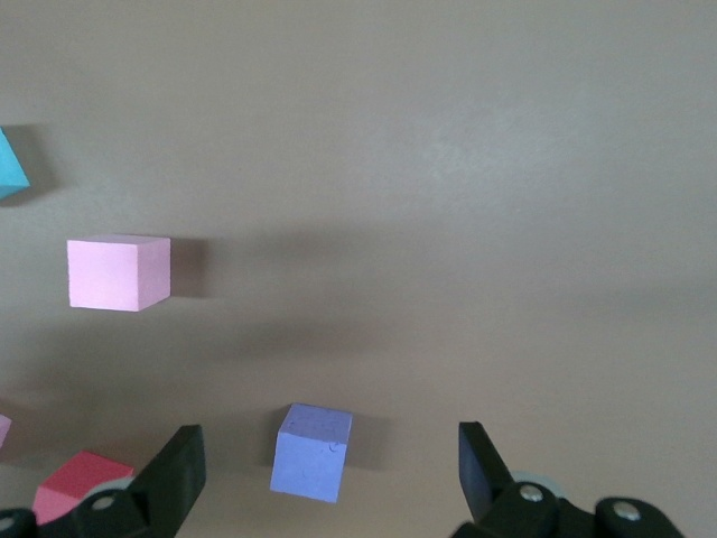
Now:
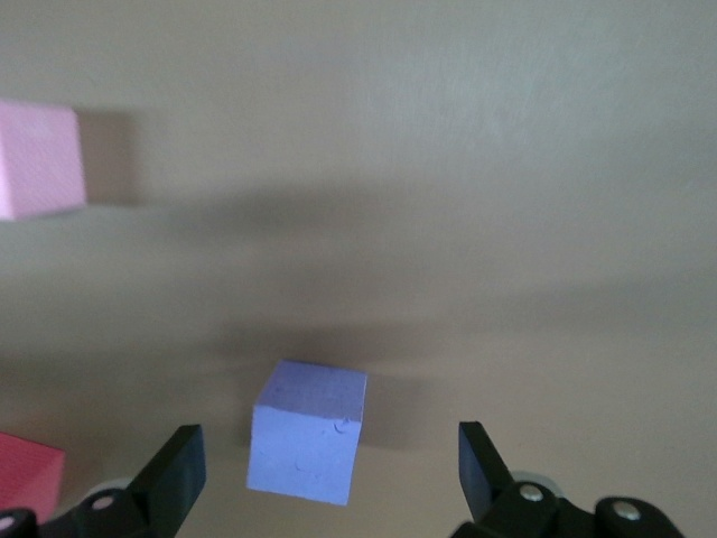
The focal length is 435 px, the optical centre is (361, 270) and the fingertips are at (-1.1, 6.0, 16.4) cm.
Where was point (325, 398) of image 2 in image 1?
[323, 429]
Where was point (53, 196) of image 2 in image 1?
[156, 295]
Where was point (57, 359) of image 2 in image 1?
[137, 397]
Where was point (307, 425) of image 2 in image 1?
[311, 445]
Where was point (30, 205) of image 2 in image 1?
[147, 302]
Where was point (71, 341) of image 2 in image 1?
[149, 384]
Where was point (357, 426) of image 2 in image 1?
[344, 447]
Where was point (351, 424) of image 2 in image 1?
[340, 445]
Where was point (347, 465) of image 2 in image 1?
[337, 475]
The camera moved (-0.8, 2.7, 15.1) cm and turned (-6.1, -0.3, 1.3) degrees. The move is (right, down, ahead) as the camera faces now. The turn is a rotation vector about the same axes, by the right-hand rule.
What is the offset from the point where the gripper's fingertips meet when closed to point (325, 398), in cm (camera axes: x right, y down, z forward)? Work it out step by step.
In image 1: (323, 429)
Lens distortion: small
Corrected for the turn = (323, 429) rotated by (6.1, 0.3, -1.3) degrees = (329, 379)
Shift in y = 379 - 398 = -19 px
Pixels from centre = 379 - 270 = 109 px
Depth = (focal length × move down - pixels from centre × move ahead) / shift = (435 × 2.7 - 109 × 15.1) / (-19) = (1174.5 - 1645.9) / (-19) = -471.4 / (-19) = 24.8 cm
Right of the camera = (x - centre x) × depth / focal length = (325 - 361) × 24.8 / 435 = -2.1 cm
Down from the camera = (y - centre y) × depth / focal length = (398 - 270) × 24.8 / 435 = 7.3 cm
From the fingertips = (right, down, depth) - fingertips = (-2.1, 7.3, 24.8) - (-1.1, 6.0, 16.4) = (-1.0, 1.3, 8.4) cm
Between the fingers? no
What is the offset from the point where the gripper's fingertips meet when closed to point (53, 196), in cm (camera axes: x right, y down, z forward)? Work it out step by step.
In image 1: (156, 295)
Lens distortion: small
Corrected for the turn = (156, 295) rotated by (6.1, 0.3, -1.3) degrees = (159, 253)
Shift in x = 159 - 53 = 106 px
Pixels from centre = 159 - 361 = -202 px
Depth = (focal length × move right - pixels from centre × move ahead) / shift = (435 × (-0.8) - (-202) × 15.1) / 106 = (-348 - (-3050.2)) / 106 = 2702.2 / 106 = 25.5 cm
Right of the camera ≈ -18.3 cm
Down from the camera ≈ -4.4 cm
From the fingertips = (right, down, depth) - fingertips = (-18.3, -4.4, 25.5) - (-1.1, 6.0, 16.4) = (-17.2, -10.4, 9.1) cm
Between the fingers? no
